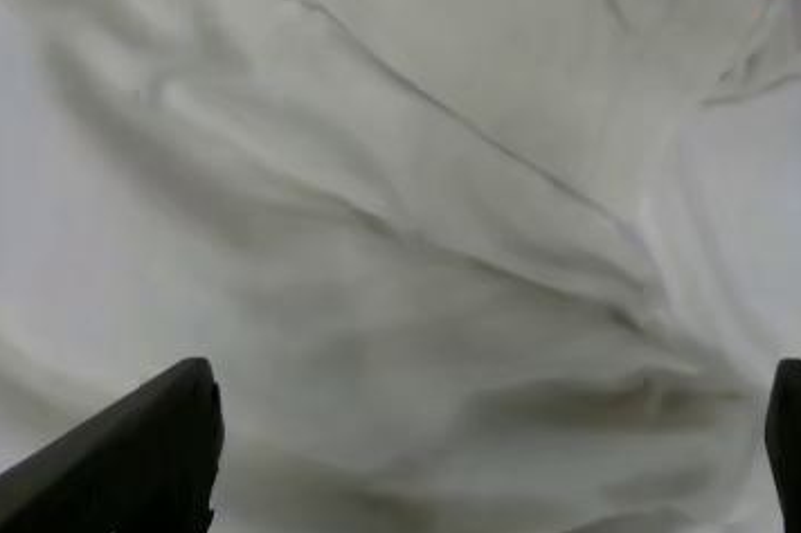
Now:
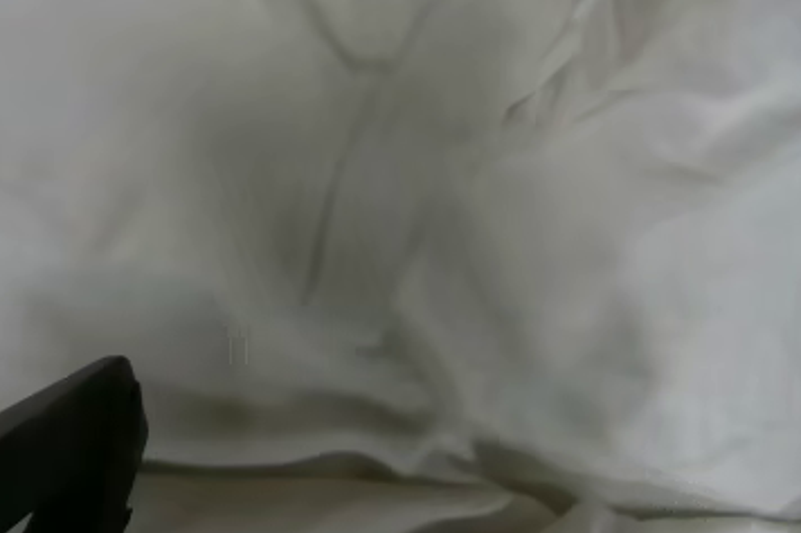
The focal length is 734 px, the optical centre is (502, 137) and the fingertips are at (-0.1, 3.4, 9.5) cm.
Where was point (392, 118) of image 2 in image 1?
[650, 65]
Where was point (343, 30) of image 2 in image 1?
[625, 8]
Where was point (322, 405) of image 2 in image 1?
[591, 261]
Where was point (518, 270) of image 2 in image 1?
[718, 202]
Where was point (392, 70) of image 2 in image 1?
[650, 37]
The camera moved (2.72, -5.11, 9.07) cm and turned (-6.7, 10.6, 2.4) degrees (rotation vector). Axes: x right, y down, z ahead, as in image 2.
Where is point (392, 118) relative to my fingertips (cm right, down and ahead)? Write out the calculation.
Same point in image 1: (650, 65)
Lens distortion: small
Corrected for the turn = (650, 65) rotated by (6.7, -10.6, -2.4) degrees = (509, -24)
Parallax in y = -24 - 118 = -142 px
Pixels from centre = -24 - 137 = -161 px
Depth = (focal length × move down - pixels from centre × move ahead) / parallax = (734 × (-5.11) - (-161) × 9.07) / (-142) = (-3750.74 - (-1460.27)) / (-142) = -2290.47 / (-142) = 16.1 cm
Right of the camera = (x - centre x) × depth / focal length = (392 - 502) × 16.1 / 734 = -2.4 cm
Down from the camera = (y - centre y) × depth / focal length = (118 - 137) × 16.1 / 734 = -0.4 cm
From the fingertips = (right, down, depth) - fingertips = (-2.4, -0.4, 16.1) - (-0.1, 3.4, 9.5) = (-2.3, -3.8, 6.6) cm
Between the fingers? no
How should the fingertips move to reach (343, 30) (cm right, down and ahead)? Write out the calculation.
Same point in image 1: (625, 8)
Lens distortion: small
Corrected for the turn = (625, 8) rotated by (6.7, -10.6, -2.4) degrees = (482, -83)
Parallax in x = 482 - 343 = 139 px
Pixels from centre = 482 - 502 = -20 px
Depth = (focal length × move right - pixels from centre × move ahead) / parallax = (734 × 2.72 - (-20) × 9.07) / 139 = (1996.48 - (-181.4)) / 139 = 2177.88 / 139 = 15.7 cm
Right of the camera = (x - centre x) × depth / focal length = (343 - 502) × 15.7 / 734 = -3.4 cm
Down from the camera = (y - centre y) × depth / focal length = (30 - 137) × 15.7 / 734 = -2.3 cm
From the fingertips = (right, down, depth) - fingertips = (-3.4, -2.3, 15.7) - (-0.1, 3.4, 9.5) = (-3.3, -5.7, 6.2) cm
Between the fingers? no
